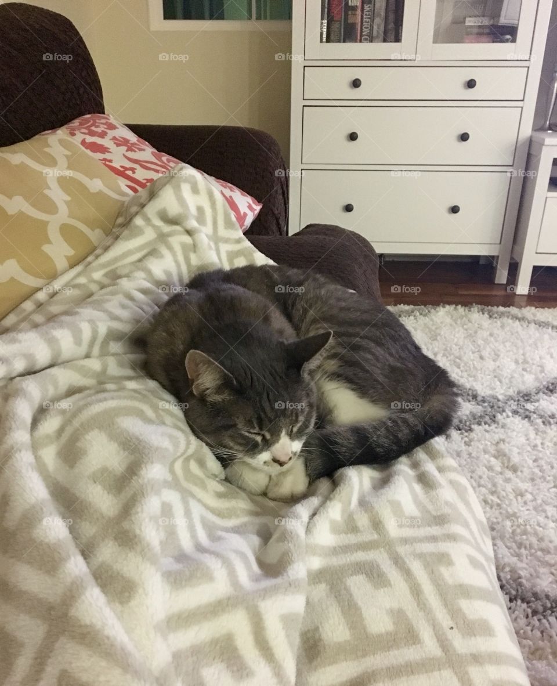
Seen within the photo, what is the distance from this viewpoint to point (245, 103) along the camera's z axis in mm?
2865

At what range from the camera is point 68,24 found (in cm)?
153

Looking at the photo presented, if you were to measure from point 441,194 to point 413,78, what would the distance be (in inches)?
21.3

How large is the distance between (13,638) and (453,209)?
2513mm

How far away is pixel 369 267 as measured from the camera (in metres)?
1.48

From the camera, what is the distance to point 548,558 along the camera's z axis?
3.38ft

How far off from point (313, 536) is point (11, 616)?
1.18 ft

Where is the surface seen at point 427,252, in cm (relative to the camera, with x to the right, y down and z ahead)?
(77, -47, 267)

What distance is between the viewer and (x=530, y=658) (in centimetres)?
85

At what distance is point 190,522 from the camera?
25.6 inches

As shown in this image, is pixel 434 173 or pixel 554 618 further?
pixel 434 173

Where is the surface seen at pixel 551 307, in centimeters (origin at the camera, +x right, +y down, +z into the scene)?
(127, -17, 239)

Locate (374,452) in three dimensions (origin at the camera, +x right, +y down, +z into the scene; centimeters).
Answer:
(16, 18, 86)

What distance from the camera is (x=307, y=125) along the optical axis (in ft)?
7.93

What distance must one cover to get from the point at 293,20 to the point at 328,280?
1.63 meters

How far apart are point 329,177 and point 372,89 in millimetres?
428

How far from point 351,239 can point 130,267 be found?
0.72m

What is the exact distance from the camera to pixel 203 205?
1.19 m

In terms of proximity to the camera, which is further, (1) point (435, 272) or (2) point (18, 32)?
(1) point (435, 272)

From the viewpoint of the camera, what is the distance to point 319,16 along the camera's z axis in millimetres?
2260

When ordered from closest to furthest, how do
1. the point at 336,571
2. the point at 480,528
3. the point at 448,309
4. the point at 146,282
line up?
the point at 336,571
the point at 480,528
the point at 146,282
the point at 448,309

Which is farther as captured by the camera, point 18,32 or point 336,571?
point 18,32

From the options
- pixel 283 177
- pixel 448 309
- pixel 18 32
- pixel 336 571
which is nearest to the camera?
pixel 336 571
